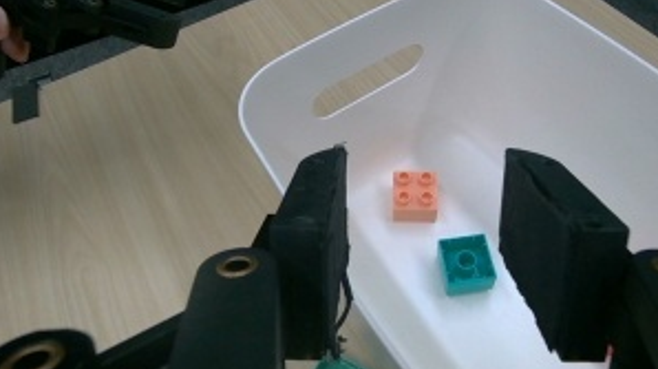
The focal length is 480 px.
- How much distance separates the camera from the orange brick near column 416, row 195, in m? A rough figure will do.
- Somewhere near 0.35 metres.
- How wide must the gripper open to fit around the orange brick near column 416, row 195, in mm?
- roughly 31 millimetres
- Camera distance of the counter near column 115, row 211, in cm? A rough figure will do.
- Maybe 36 centimetres.
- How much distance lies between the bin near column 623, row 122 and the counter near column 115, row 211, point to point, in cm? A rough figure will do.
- 36 centimetres or so.
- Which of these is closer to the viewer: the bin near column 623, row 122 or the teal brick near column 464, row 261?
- It's the bin.
